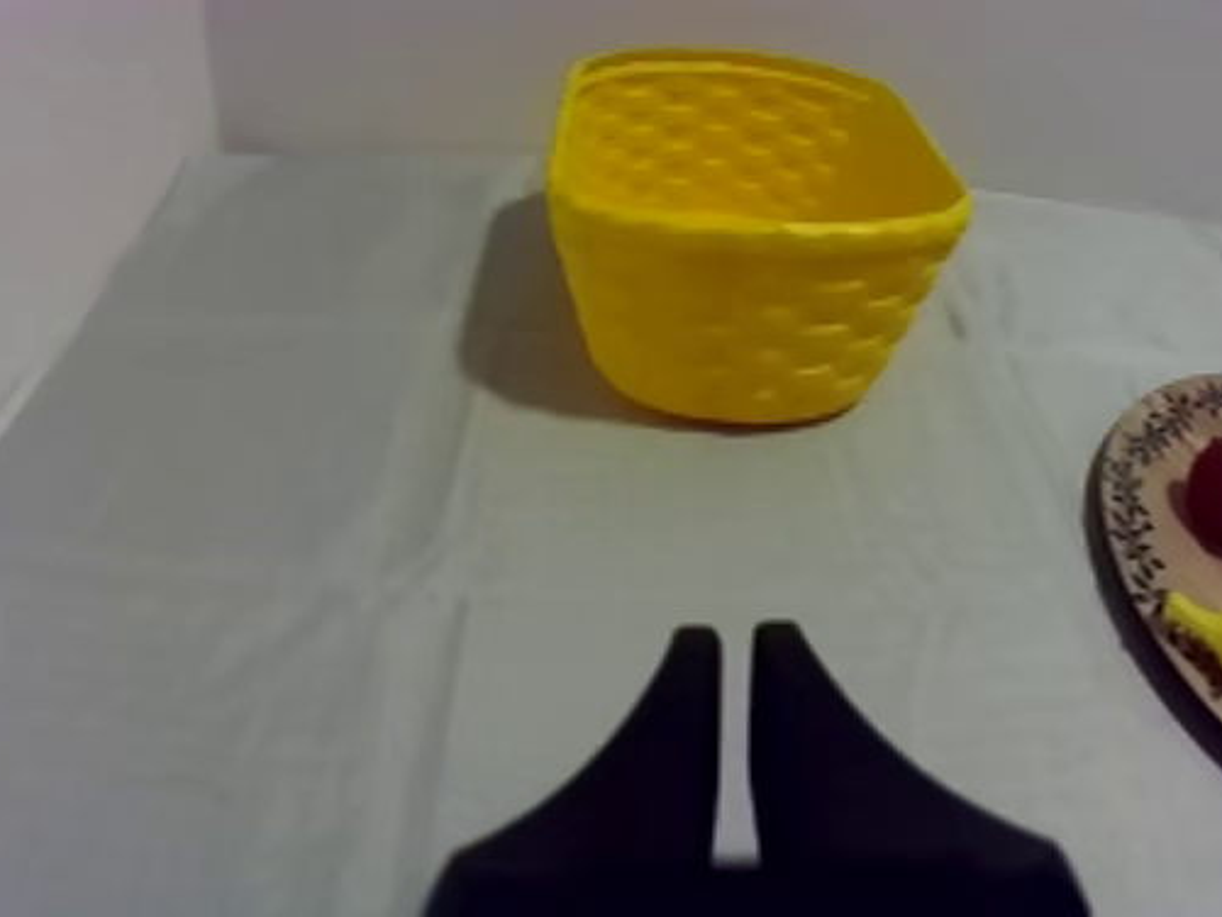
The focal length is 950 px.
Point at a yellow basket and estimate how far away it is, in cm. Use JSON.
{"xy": [759, 196], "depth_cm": 58.3}
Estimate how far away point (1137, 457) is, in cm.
44.5
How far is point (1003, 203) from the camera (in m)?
0.673
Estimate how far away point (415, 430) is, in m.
0.424
